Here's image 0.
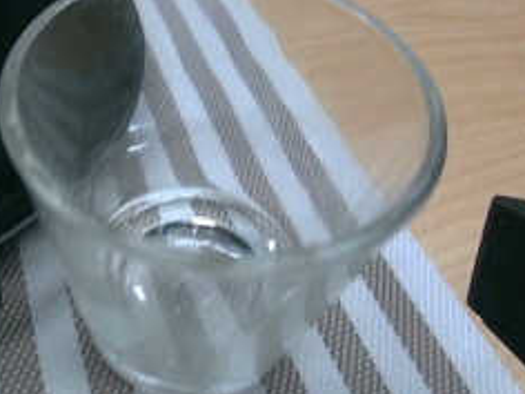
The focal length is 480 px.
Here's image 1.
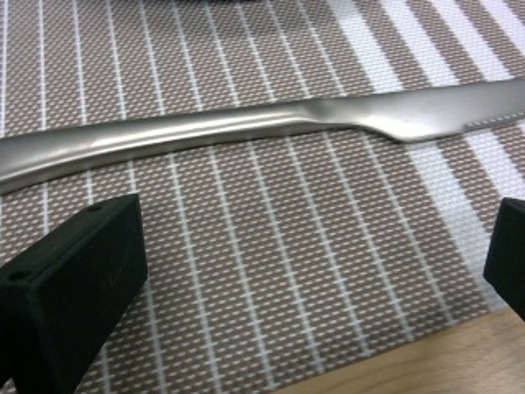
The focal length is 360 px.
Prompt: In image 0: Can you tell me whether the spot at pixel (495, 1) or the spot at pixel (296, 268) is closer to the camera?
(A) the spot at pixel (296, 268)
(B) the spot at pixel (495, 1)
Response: A

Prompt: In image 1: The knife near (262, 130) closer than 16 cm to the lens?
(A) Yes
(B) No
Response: A

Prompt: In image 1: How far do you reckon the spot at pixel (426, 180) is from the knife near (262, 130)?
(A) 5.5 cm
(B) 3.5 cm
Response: A

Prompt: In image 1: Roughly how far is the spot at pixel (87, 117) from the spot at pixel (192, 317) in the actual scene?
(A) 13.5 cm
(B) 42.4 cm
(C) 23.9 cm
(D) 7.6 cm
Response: D

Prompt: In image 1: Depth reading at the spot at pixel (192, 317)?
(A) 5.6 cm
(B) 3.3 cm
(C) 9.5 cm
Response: C

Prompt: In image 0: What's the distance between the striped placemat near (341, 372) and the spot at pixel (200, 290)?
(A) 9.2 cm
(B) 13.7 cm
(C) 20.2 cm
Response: A

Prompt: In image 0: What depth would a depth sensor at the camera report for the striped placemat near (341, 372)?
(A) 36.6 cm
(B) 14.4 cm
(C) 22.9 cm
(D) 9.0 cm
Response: B

